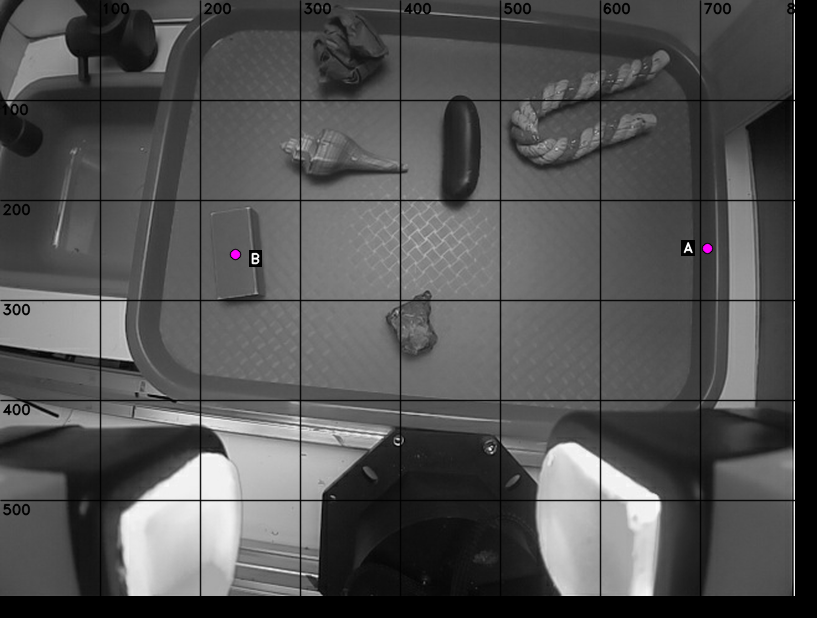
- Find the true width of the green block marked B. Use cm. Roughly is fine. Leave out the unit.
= 3
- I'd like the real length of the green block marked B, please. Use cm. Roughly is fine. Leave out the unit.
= 7
